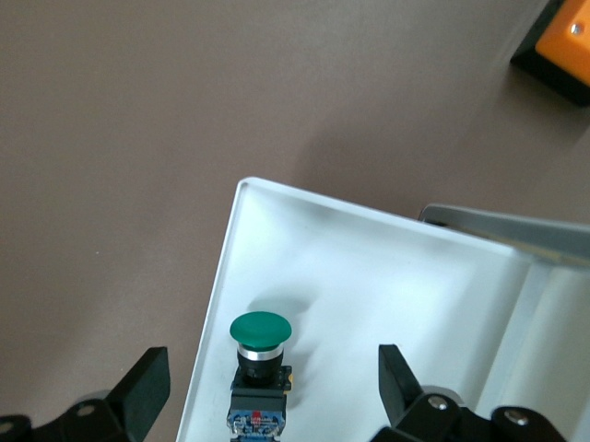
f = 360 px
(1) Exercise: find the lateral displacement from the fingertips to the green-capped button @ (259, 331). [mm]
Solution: left 11 mm
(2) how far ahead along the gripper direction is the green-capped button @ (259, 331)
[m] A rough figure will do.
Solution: 0.05 m
